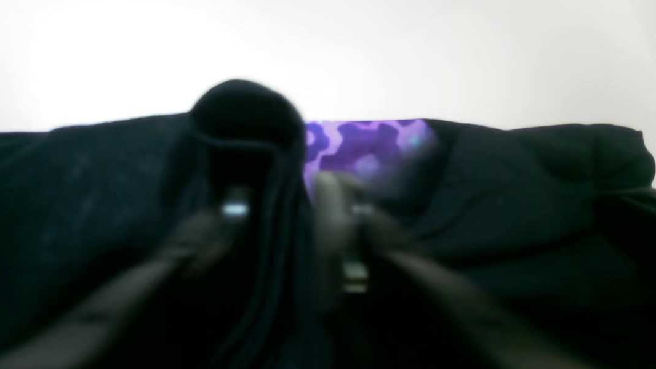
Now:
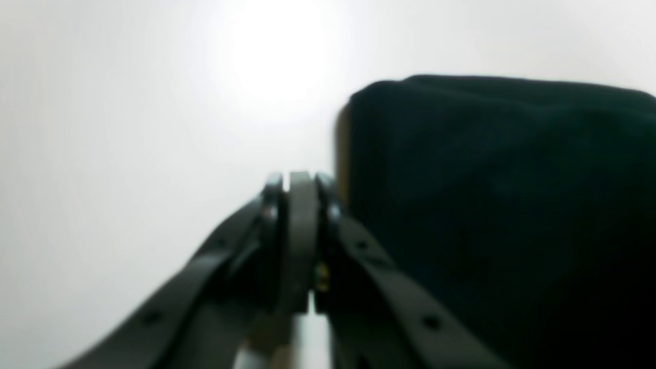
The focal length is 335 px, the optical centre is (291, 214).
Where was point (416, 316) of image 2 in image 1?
on the gripper
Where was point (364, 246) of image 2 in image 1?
on the gripper
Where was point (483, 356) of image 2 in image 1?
on the gripper
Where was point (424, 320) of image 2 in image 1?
on the gripper
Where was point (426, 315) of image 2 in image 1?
on the gripper
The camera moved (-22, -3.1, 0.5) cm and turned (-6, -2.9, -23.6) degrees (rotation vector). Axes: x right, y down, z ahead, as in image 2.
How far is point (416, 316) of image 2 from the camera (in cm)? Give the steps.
Match in image 1: it moves with the camera, so can't triangulate
Estimated depth: about 6.4 cm
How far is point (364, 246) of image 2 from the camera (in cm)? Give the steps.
Match in image 1: it moves with the camera, so can't triangulate
Estimated depth: about 8.8 cm
